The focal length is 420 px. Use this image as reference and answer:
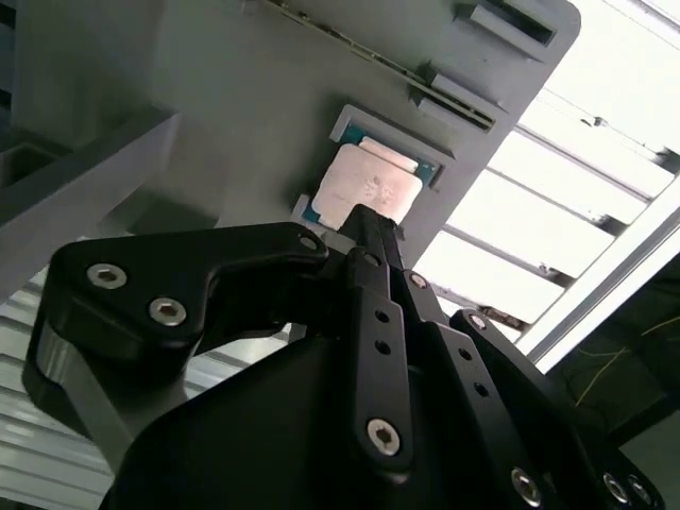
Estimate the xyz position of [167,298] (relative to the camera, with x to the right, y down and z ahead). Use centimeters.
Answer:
(-3.0, 0.8, 7.4)

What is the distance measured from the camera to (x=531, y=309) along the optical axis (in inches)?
10.11

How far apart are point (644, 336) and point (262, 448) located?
1536 millimetres

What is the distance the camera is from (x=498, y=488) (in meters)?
0.061

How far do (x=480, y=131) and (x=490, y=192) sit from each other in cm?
5.4

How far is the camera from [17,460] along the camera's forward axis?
37.5 centimetres

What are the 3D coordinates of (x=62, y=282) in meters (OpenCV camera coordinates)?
(-0.045, 0.005, 0.067)

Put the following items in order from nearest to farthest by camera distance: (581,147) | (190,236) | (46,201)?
1. (190,236)
2. (46,201)
3. (581,147)

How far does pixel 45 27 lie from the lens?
182 millimetres

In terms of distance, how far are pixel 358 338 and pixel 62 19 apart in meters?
0.197

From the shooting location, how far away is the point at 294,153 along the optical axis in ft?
0.674

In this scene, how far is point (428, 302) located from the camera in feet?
0.385

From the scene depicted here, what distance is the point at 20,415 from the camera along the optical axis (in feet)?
1.119

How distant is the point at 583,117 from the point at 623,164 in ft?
0.114

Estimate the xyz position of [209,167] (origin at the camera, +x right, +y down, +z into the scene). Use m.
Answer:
(-0.065, -0.043, 0.211)

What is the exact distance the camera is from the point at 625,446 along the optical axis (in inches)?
60.89

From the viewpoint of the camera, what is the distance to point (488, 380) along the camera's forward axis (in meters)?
0.088

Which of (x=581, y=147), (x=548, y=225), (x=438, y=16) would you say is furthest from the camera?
(x=548, y=225)

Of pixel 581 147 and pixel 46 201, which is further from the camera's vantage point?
pixel 581 147

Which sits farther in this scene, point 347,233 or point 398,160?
point 398,160

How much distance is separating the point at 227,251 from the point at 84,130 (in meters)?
0.161

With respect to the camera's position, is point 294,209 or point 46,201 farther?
point 294,209
